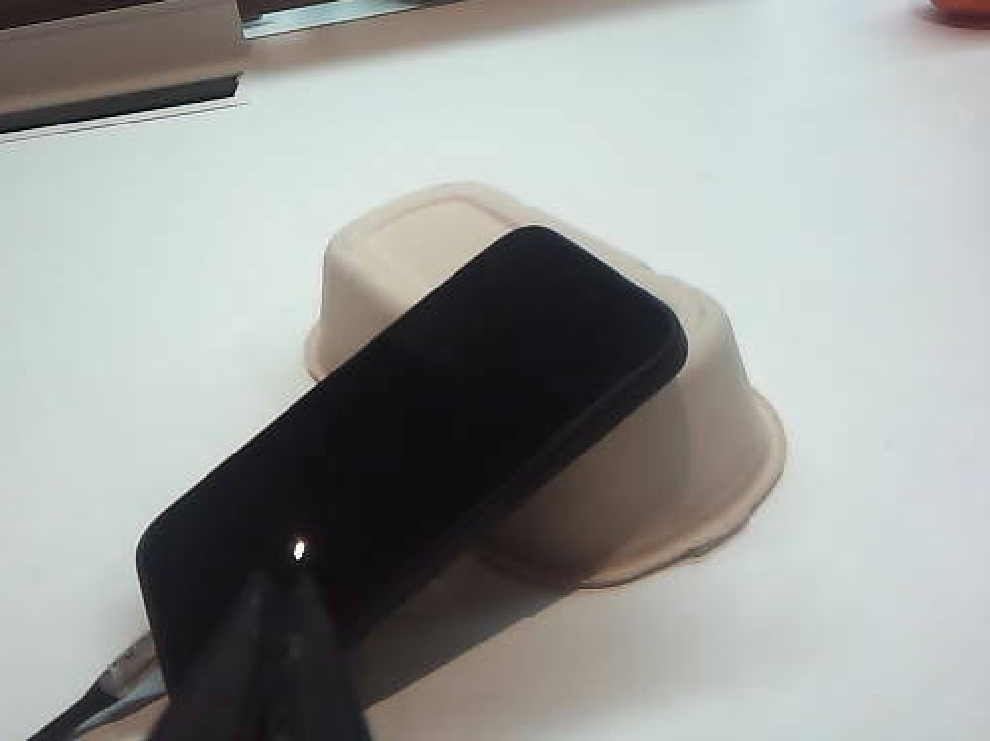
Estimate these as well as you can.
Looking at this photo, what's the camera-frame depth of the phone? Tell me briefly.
Estimated at 24.8 cm.
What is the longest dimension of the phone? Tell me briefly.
Maybe 16.3 cm.
